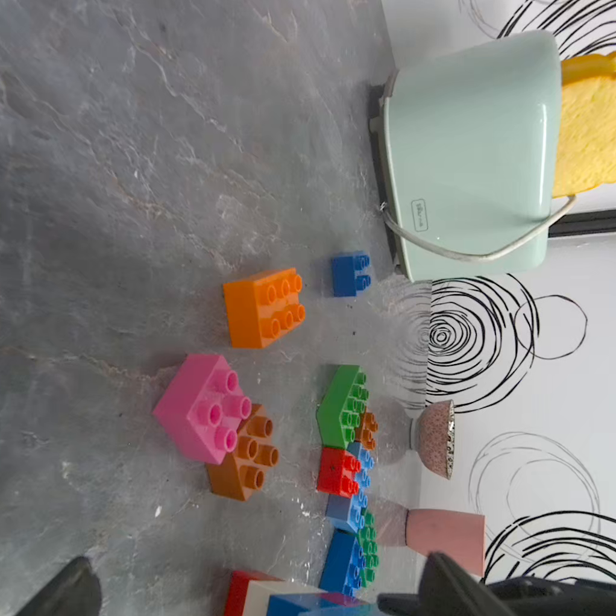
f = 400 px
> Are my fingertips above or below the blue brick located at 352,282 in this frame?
below
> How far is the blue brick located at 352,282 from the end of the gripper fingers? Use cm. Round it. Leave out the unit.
27
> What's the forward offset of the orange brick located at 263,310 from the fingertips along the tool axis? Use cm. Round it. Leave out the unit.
12
